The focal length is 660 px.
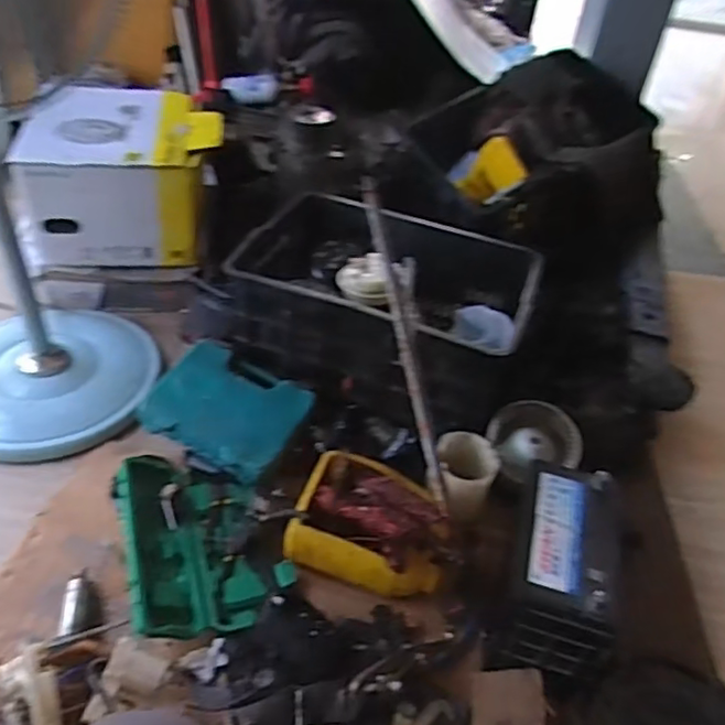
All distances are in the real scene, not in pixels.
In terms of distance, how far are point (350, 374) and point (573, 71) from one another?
95.7 cm

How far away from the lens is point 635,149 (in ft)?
4.829

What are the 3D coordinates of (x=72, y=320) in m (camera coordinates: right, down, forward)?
(-0.559, -0.082, 1.270)

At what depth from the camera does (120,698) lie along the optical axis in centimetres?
75.1

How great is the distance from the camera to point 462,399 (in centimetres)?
109.7

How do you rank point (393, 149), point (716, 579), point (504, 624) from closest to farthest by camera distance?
1. point (504, 624)
2. point (716, 579)
3. point (393, 149)

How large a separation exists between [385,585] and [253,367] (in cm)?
43.7

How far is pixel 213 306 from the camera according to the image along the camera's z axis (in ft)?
4.139

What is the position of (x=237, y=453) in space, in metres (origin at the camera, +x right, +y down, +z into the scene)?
(-0.197, 0.144, 1.041)

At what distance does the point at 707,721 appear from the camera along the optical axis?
84.4 cm

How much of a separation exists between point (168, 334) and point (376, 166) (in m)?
0.853

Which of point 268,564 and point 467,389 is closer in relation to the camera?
point 268,564

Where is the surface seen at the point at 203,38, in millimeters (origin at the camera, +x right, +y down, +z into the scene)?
(-392, -798, 1622)

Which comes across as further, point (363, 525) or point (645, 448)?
point (645, 448)

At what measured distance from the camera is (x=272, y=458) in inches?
40.75

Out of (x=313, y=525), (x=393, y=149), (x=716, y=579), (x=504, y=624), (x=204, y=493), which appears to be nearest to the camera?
(x=504, y=624)

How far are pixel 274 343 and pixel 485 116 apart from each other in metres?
0.810

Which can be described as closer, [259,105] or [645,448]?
[645,448]

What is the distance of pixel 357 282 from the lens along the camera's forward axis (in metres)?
1.171

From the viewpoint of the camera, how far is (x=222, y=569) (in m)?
0.955

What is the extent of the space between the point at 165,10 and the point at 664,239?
1.541m

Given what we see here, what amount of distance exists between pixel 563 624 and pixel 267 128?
4.014 feet

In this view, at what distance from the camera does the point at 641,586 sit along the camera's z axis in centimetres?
103.6
